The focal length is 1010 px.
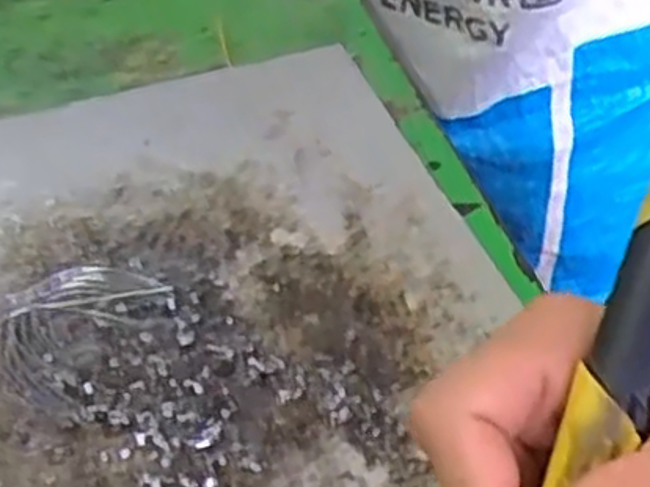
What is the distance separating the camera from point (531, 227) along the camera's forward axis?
2.426 feet

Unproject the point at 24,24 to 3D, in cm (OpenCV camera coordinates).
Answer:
(-13.6, -9.9, 52.4)

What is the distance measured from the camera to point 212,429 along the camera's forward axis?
30.0 cm

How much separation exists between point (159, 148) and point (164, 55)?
0.088 meters

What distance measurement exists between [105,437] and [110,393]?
17 mm

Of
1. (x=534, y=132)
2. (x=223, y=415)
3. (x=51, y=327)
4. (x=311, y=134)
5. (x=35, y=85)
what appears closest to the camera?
(x=223, y=415)

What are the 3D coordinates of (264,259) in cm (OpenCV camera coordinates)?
(-2.0, 0.6, 35.7)

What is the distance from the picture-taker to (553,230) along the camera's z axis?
2.450ft

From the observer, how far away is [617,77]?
684 millimetres

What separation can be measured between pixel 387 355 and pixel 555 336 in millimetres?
107

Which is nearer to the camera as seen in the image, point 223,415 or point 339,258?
point 223,415

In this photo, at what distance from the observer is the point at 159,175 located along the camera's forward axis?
1.308ft

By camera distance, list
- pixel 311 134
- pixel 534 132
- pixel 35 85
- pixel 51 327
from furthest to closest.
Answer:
pixel 534 132, pixel 35 85, pixel 311 134, pixel 51 327

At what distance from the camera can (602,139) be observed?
2.334 ft

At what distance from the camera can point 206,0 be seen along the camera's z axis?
1.704ft

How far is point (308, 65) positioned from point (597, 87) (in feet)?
1.004

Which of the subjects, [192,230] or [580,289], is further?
[580,289]

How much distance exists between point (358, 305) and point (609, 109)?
0.424 metres

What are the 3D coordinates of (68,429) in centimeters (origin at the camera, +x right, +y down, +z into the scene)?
(-7.4, 5.5, 30.9)

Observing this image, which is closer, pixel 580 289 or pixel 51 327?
pixel 51 327

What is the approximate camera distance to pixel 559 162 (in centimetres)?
70.7

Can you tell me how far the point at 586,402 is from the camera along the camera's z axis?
208 millimetres

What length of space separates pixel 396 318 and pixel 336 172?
0.080m
